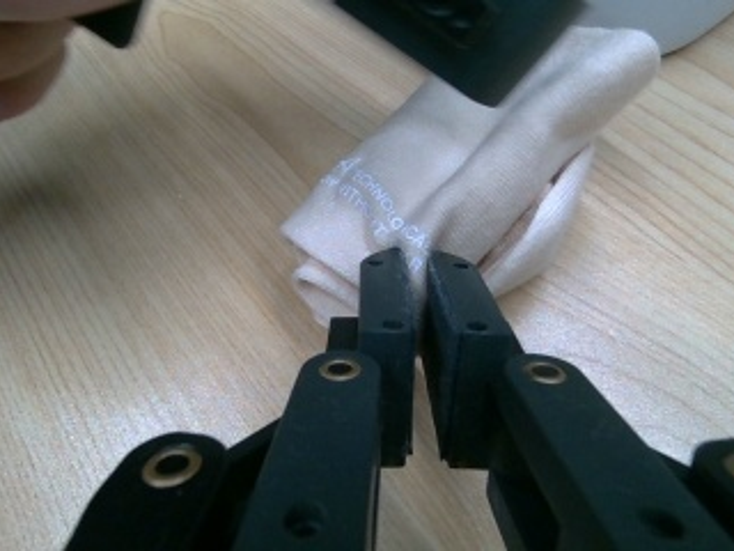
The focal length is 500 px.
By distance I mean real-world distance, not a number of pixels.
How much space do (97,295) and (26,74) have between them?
0.057m

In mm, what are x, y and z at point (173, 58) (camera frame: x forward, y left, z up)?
(188, 73, 82)

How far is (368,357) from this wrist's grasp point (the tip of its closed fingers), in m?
0.042

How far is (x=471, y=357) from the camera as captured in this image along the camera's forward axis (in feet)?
0.236

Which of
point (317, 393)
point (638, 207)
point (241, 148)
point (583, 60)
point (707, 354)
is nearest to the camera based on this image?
point (317, 393)

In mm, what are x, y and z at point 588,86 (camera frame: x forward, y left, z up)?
(90, -40, 34)

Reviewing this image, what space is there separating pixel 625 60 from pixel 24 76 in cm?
13.7

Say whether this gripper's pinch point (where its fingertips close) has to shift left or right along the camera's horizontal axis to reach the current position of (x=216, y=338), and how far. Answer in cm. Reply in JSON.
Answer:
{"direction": "left", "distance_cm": 4.8}

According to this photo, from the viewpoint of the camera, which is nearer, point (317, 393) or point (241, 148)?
point (317, 393)

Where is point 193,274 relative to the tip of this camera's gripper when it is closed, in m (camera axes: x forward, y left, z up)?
(0.023, 0.057, 0.007)

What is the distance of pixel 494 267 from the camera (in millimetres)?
102

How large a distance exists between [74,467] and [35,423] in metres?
0.016

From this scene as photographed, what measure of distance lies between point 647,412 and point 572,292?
3.1 cm

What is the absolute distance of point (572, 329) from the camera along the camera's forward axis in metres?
0.117

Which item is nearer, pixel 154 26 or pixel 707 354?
pixel 707 354

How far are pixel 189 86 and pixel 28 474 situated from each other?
13.1 cm

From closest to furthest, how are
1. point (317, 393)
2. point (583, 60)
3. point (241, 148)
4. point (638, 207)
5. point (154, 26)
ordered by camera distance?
point (317, 393), point (583, 60), point (638, 207), point (241, 148), point (154, 26)

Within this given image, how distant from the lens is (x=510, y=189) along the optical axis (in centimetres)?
9.4

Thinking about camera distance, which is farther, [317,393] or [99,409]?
[99,409]

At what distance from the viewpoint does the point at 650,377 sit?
0.109 meters

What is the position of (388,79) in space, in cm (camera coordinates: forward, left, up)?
(17.0, -0.7, 6.7)

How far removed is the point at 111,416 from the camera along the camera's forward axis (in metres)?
0.117

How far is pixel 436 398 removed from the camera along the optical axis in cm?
7.9

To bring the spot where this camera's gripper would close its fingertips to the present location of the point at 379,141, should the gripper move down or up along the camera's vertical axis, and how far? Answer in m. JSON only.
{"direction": "up", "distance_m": 0.034}

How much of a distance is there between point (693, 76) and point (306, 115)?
0.411 feet

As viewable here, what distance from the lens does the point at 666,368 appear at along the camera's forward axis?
0.110 meters

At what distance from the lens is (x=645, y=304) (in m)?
0.118
